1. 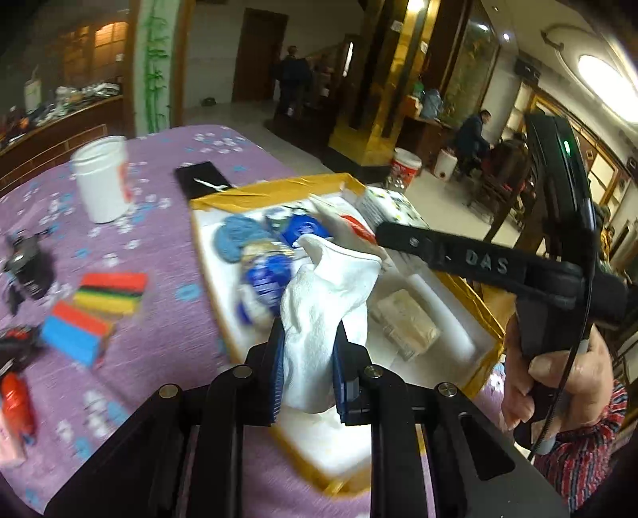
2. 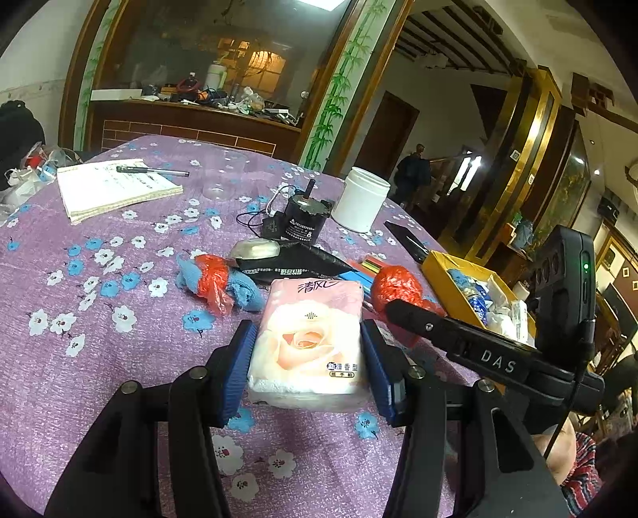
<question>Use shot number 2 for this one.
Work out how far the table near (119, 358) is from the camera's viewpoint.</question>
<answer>12.2 cm</answer>
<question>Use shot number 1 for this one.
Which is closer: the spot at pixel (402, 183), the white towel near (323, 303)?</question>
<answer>The white towel near (323, 303)</answer>
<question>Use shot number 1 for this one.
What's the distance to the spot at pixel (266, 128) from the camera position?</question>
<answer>282.9 cm</answer>
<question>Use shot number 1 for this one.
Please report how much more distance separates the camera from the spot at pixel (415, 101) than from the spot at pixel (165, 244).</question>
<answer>142.1 cm</answer>
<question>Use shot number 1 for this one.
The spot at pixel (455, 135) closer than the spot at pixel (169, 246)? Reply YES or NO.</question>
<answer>NO</answer>
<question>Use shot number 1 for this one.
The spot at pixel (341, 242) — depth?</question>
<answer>26.2 cm</answer>
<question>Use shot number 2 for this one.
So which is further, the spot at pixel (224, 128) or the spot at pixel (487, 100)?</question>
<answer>The spot at pixel (487, 100)</answer>
